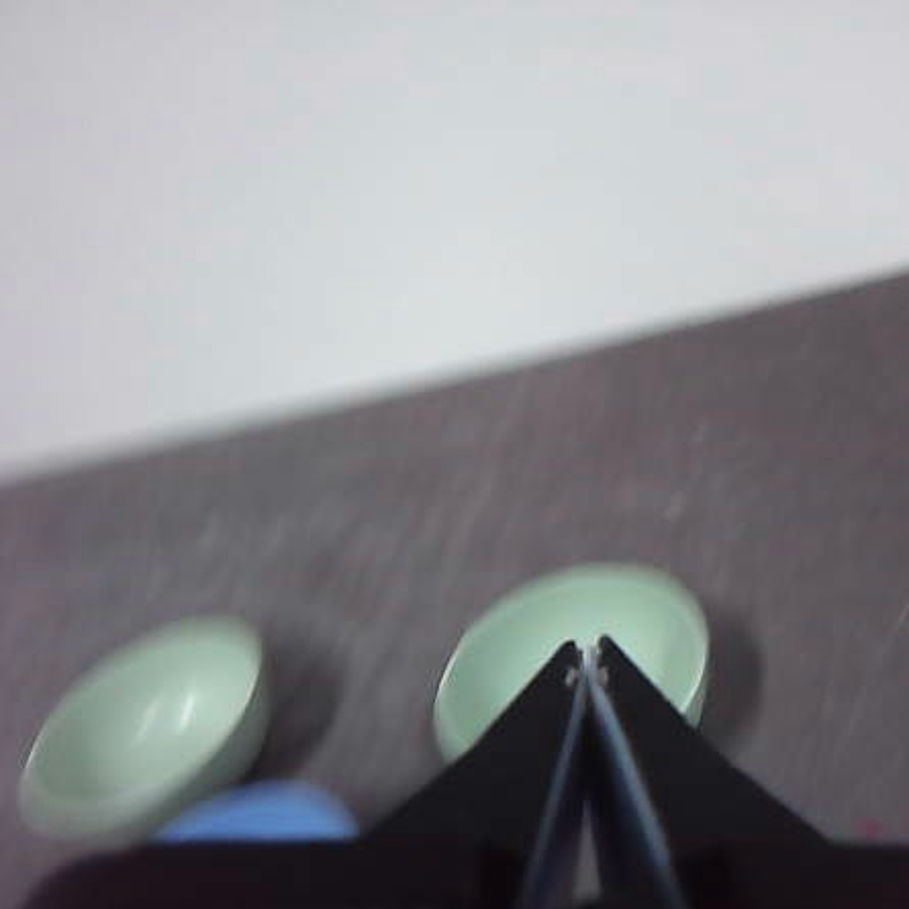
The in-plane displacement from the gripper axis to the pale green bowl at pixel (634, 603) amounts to 24 mm right and 146 mm down.
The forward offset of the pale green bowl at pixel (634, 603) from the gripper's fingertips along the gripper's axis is 288 mm.
